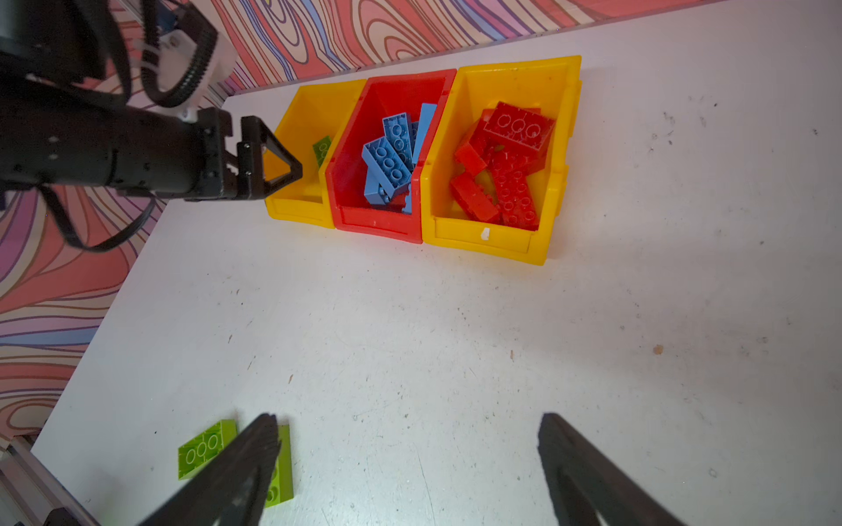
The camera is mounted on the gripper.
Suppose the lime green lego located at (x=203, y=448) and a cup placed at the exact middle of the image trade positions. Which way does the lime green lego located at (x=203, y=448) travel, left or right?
right
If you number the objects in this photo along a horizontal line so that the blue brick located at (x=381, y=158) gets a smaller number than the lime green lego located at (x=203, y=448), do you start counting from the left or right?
right
